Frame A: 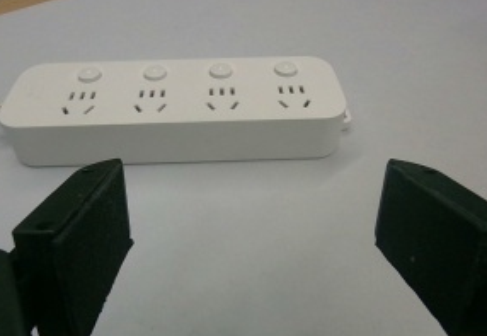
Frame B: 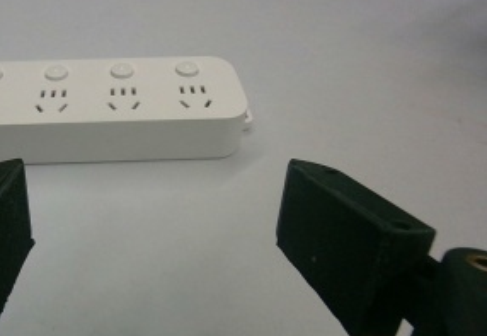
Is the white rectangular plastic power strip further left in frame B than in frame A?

yes

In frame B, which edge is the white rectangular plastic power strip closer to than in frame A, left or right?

left

